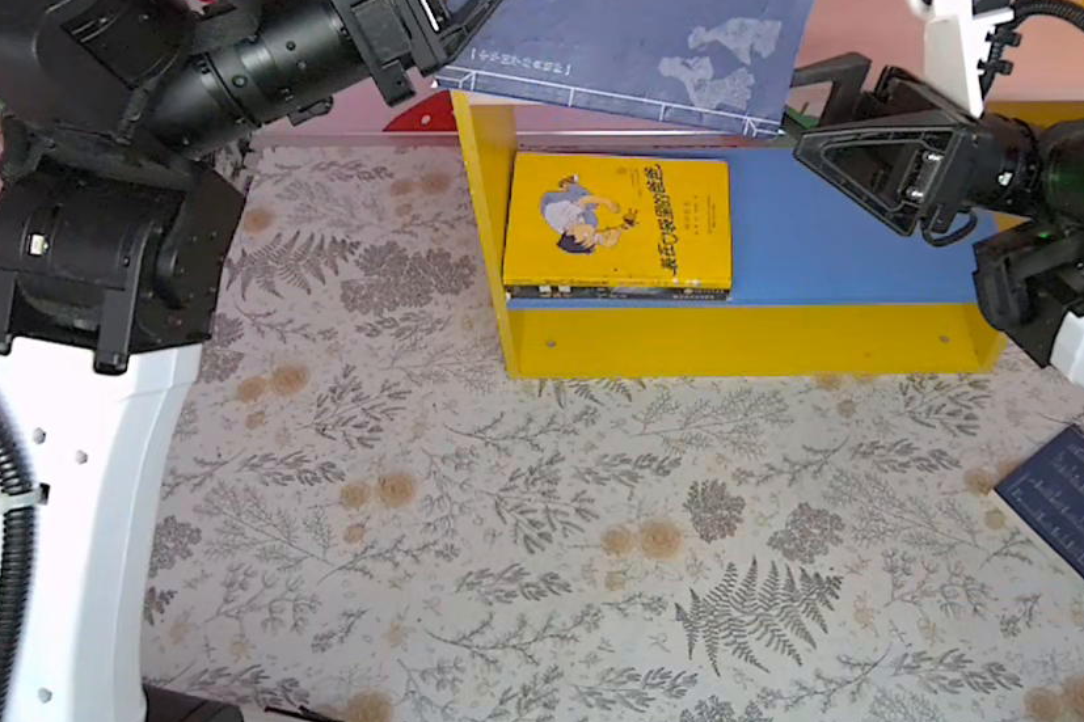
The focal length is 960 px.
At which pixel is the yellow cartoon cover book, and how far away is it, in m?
(581, 228), 0.908 m
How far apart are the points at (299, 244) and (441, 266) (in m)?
0.175
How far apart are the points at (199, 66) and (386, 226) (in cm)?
77.5
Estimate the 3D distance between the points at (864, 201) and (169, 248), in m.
0.329
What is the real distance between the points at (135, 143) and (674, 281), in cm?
56.5
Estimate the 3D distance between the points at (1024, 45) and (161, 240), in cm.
44.7
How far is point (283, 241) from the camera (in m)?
1.145
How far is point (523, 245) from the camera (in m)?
0.897
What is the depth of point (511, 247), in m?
0.895
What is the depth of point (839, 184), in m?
0.499
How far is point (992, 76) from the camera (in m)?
0.543
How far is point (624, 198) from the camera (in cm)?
92.9
